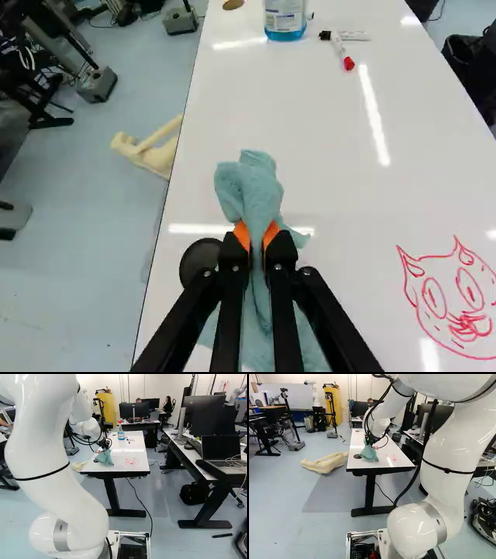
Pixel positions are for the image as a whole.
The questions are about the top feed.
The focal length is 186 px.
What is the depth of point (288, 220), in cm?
29.8
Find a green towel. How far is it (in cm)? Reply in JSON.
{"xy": [253, 191], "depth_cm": 16.6}
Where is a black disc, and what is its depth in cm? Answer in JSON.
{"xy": [199, 262], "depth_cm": 28.4}
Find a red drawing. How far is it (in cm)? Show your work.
Pixel: (454, 303)
Edges: (445, 254), (460, 355)
Span in pixels = √((460 − 445)² + (355 − 254)²) = 102 px
Physical span ≈ 12.0 cm
Depth = focal length × physical span / span in pixels = 186 × 12.0 / 102 = 21.9 cm
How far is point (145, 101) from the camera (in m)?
1.686
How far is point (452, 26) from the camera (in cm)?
155.3
